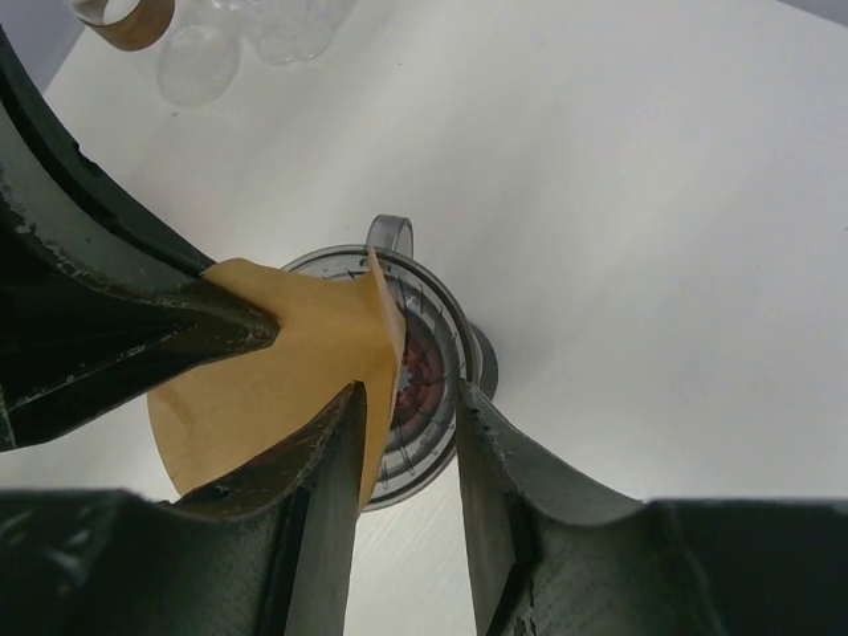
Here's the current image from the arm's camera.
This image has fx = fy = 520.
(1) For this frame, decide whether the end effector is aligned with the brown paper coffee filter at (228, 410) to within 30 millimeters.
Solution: No.
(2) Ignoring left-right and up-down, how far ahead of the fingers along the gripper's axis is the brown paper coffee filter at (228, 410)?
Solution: 13 millimeters.
